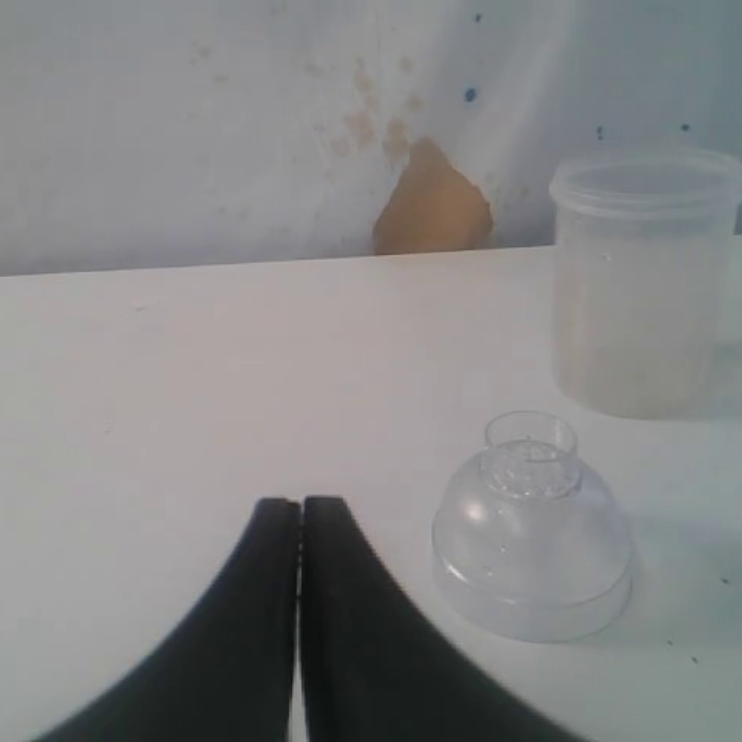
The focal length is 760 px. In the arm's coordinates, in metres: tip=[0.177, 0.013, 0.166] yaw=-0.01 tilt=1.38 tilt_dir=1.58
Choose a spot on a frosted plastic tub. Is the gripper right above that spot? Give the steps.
Frosted plastic tub: at (643, 279)
Where the gripper would land: below the picture
Gap right in the picture ~ 0.182 m
Gap up in the picture ~ 0.287 m
Picture right, in the arm's axes = (cos(yaw), sin(yaw)) = (cos(-0.01), sin(-0.01)) = (1.000, -0.010)
Picture up, in the arm's axes = (-sin(yaw), cos(yaw)) = (0.010, 1.000)
Move = gap right * picture right + gap up * picture up = 0.182 * (1.000, -0.010) + 0.287 * (0.010, 1.000) = (0.185, 0.285) m
New position = tip + move = (0.177, 0.013) + (0.185, 0.285) = (0.362, 0.298) m
Distance to move = sqrt(0.185**2 + 0.285**2) = 0.340 m
Lined up (within 0.02 m)? 0.340 >= 0.02, so no
